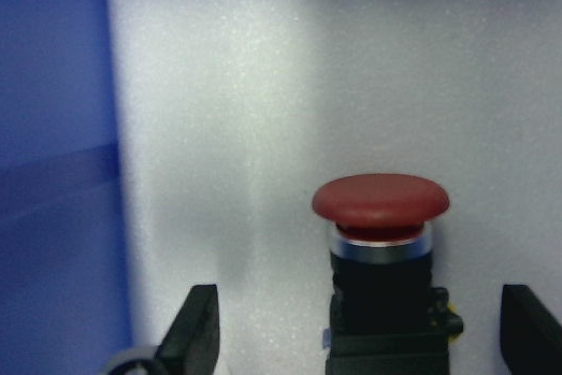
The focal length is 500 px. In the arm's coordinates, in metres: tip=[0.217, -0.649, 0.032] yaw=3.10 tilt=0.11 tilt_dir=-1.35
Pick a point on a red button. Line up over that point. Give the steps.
Red button: pixel (379, 235)
Where the gripper would land: (364, 297)
Error right in the picture ~ 0.004 m
Error up in the picture ~ 0.026 m
Picture right, in the arm's axes = (cos(yaw), sin(yaw)) = (cos(3.10), sin(3.10)) = (-0.999, 0.042)
Picture up, in the arm's axes = (-sin(yaw), cos(yaw)) = (-0.042, -0.999)
Move = error right * picture right + error up * picture up = 0.004 * (-0.999, 0.042) + 0.026 * (-0.042, -0.999) = (-0.005, -0.026) m
Target = tip + move = (0.217, -0.649) + (-0.005, -0.026) = (0.212, -0.675) m
Length of the move = sqrt((-0.005)**2 + (-0.026)**2) = 0.026 m
Lined up to begin with (within 0.02 m)? 0.026 >= 0.02, so no
